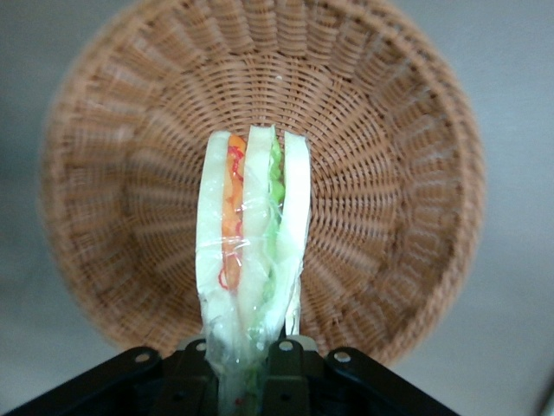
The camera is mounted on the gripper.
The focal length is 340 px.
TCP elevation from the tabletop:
124 mm
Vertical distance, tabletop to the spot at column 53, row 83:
0 mm
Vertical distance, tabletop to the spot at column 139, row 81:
30 mm
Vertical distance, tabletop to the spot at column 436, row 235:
45 mm
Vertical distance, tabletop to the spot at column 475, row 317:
0 mm
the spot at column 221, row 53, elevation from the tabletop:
16 mm
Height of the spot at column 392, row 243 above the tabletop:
18 mm
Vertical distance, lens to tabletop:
272 mm
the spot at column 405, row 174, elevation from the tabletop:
20 mm
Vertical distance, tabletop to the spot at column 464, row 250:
61 mm
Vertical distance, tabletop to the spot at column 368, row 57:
39 mm
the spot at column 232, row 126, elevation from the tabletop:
16 mm
